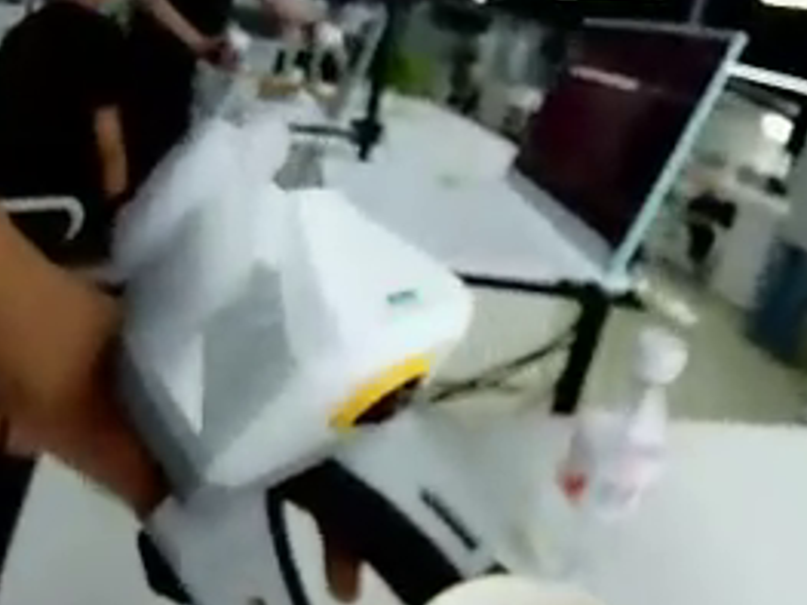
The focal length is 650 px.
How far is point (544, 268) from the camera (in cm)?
53.7
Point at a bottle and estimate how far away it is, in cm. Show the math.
Pixel: (618, 449)
Opposite edges: (573, 430), (652, 483)
Span in pixels = sqrt((652 - 573)^2 + (483 - 430)^2) = 95 px
True span ≈ 5.8 cm
Distance from the camera = focal length * true span / span in pixels = 650 * 5.8 / 95 = 39.7 cm
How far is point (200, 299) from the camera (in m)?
0.119
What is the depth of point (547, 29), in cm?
451.9
